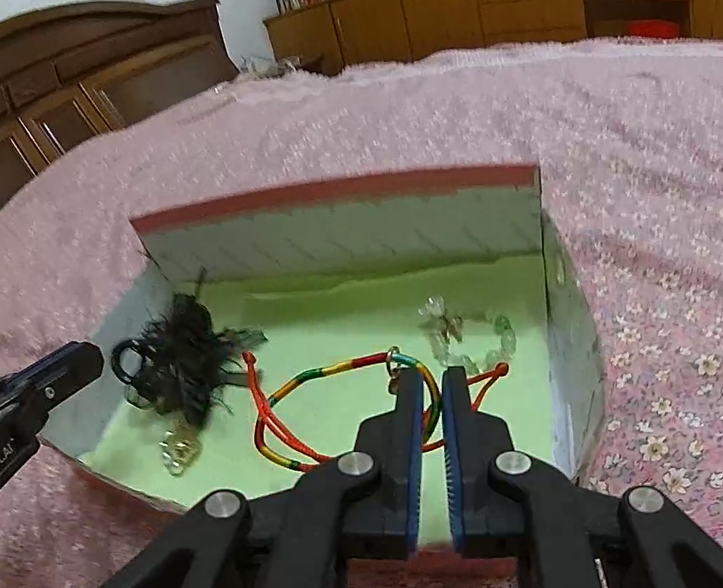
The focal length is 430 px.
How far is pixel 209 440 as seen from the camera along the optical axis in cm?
22.1

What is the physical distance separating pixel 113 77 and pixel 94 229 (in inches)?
38.63

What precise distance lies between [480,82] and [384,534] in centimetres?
59.5

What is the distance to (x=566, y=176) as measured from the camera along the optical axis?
1.017 ft

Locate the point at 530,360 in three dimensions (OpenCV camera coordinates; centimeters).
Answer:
(8.4, 3.4, 20.3)

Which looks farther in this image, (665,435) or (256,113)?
(256,113)

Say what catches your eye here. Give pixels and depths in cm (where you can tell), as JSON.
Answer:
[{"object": "black hair ties", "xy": [181, 352]}, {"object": "box", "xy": [343, 197], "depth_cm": 22.5}, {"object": "small gold earring", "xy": [181, 448], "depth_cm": 21.8}, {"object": "rainbow cord", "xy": [337, 367]}]

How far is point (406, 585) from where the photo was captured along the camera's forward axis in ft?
0.452

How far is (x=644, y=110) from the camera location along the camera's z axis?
349mm

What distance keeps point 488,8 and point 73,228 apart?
2.260 meters

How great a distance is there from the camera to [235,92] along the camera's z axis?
1.170m

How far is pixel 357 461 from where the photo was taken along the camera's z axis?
0.249 ft

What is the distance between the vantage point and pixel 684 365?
0.158 m

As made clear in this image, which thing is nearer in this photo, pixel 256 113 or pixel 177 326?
pixel 177 326

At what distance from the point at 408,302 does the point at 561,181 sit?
0.172 m

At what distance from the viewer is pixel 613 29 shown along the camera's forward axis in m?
1.829

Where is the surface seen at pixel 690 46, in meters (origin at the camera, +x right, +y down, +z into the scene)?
(0.887, -0.690, 0.789)

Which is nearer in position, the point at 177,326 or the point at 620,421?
the point at 620,421
